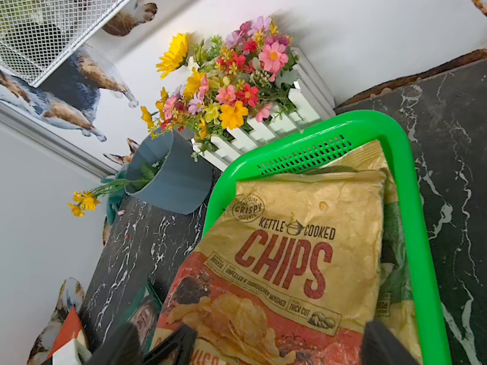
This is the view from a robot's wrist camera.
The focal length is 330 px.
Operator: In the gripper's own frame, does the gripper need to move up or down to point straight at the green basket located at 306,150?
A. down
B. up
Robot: A
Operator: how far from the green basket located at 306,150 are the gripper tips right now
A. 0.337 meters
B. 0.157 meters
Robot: A
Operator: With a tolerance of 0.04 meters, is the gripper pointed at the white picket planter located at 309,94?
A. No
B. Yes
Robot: A
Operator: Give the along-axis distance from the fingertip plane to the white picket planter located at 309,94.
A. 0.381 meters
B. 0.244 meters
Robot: A
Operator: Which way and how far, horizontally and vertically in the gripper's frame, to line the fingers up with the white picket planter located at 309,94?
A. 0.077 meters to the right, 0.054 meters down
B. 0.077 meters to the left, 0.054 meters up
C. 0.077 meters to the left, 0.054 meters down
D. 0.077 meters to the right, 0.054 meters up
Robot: A
